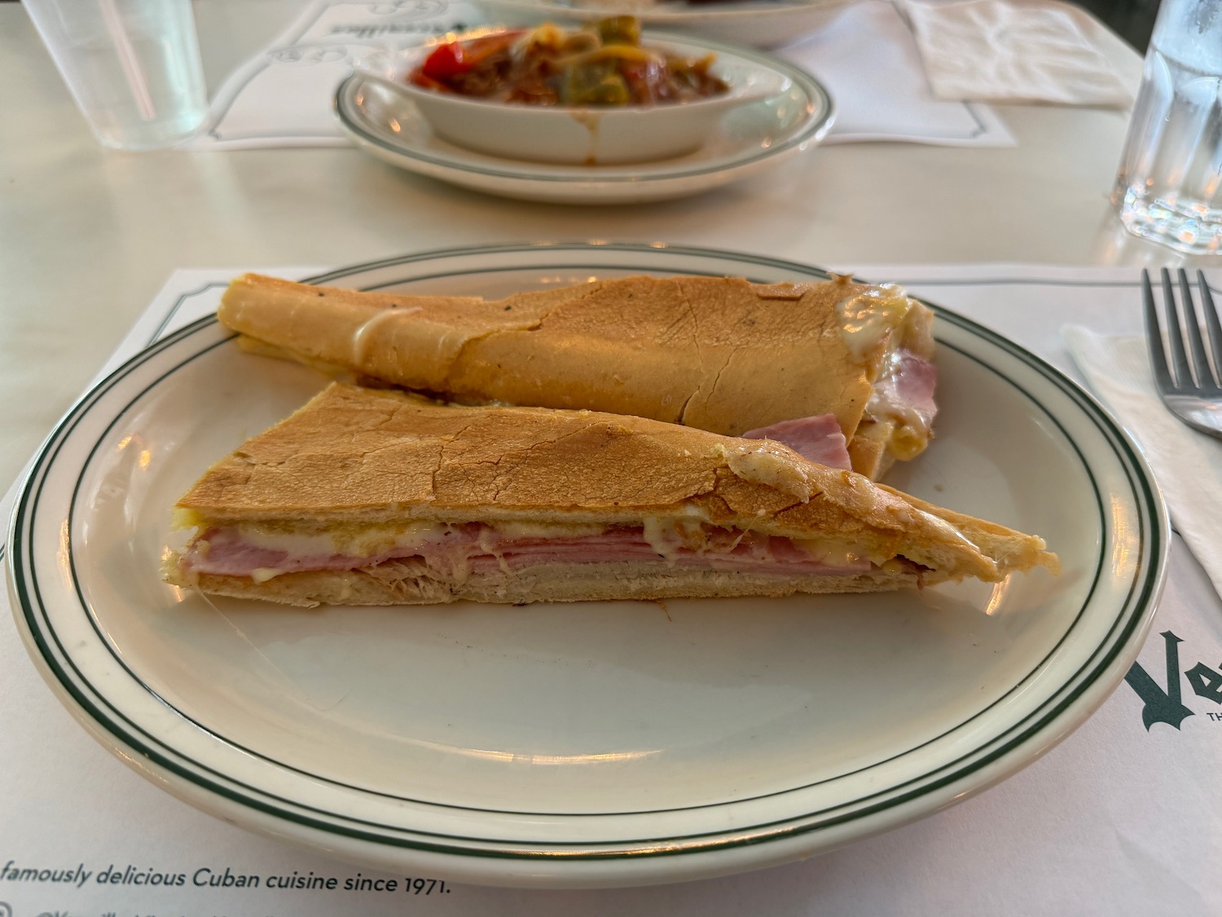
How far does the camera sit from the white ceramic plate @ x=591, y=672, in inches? That's 10.3in.
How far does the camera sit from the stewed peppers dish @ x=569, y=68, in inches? That's 20.0in.
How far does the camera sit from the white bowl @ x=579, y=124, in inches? That's 18.4in.
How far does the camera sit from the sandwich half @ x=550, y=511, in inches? That's 10.7in.
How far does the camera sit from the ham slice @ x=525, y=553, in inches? That's 11.2in.
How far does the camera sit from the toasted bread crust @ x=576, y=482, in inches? That's 10.8in.
